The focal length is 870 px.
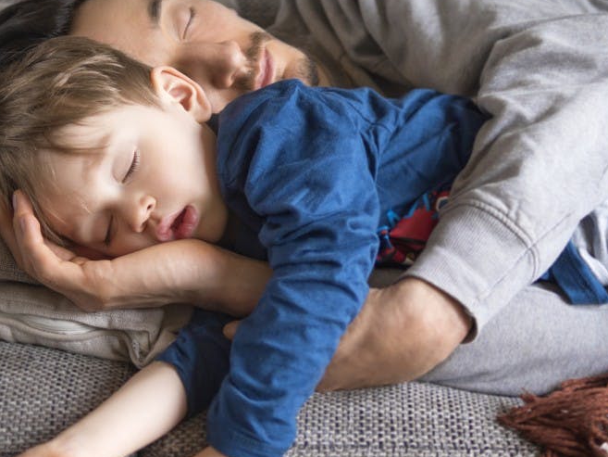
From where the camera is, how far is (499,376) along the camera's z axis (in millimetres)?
1069

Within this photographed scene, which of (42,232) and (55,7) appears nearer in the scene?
(42,232)

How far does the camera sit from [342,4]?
1450mm

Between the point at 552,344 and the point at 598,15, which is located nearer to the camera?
the point at 552,344

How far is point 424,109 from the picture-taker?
46.8 inches

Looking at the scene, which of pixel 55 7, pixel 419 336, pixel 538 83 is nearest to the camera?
pixel 419 336

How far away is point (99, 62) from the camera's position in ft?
3.58

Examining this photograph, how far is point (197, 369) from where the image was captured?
102 cm

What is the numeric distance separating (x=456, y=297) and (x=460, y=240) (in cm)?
7

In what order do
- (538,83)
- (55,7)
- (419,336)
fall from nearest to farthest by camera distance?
(419,336) → (538,83) → (55,7)

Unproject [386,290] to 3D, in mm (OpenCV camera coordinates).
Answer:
(94, 71, 987)

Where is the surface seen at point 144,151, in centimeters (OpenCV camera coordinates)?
(-19, -9, 102)

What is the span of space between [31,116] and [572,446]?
2.39 ft

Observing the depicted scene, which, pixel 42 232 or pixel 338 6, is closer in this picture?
pixel 42 232

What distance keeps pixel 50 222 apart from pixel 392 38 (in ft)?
2.08

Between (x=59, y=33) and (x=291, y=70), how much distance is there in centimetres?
36

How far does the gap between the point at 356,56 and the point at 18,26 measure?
54 cm

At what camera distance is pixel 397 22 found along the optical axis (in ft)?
4.51

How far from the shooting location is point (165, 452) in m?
0.96

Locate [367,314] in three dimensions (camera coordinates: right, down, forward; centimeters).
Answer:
(7, 10, 97)

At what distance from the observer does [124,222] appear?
1039 mm

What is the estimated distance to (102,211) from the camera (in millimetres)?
1027

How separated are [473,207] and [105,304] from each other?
451 mm
